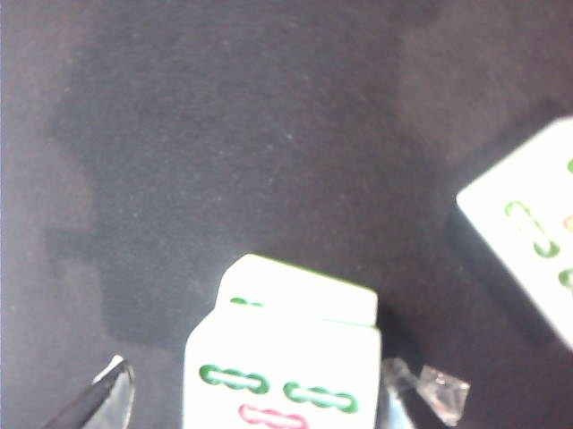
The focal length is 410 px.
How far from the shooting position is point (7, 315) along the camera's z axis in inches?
6.41

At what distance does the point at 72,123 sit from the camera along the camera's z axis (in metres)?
0.14

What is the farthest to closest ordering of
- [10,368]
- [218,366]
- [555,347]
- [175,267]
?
[10,368] → [175,267] → [555,347] → [218,366]

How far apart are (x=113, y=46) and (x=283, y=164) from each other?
6.6 cm

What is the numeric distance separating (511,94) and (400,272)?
57mm

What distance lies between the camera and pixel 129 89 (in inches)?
5.18

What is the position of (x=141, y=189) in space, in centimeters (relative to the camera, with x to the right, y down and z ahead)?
(-5.2, -0.9, 13.7)

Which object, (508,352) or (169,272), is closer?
(508,352)

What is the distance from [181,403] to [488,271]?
116 mm

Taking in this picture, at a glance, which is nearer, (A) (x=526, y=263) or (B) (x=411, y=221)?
(A) (x=526, y=263)

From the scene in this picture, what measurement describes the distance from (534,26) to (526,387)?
0.10 meters

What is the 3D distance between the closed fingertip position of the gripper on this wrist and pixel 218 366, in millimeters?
10

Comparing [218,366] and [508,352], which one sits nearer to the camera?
[218,366]

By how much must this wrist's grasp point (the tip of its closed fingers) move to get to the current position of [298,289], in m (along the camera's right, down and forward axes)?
(0.010, -0.018, 0.017)

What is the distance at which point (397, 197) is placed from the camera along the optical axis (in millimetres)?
119

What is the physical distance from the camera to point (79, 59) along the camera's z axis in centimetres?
13.3

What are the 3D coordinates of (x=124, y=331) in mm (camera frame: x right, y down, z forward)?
(-62, 43, 151)

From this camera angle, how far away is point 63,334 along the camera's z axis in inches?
6.21

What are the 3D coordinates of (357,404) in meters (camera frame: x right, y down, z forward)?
(0.013, 0.040, 0.085)

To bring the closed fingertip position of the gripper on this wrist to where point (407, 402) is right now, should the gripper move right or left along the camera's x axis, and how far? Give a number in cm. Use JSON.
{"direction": "right", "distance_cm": 3.2}

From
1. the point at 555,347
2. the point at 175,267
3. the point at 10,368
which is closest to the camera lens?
the point at 555,347

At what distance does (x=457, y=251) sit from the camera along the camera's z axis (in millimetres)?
118

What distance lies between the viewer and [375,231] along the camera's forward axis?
12.2 cm

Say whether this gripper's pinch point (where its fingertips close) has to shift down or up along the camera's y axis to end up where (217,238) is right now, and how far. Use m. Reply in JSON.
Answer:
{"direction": "up", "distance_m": 0.030}

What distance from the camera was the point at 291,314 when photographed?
0.10 metres

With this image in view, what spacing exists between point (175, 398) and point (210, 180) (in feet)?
0.27
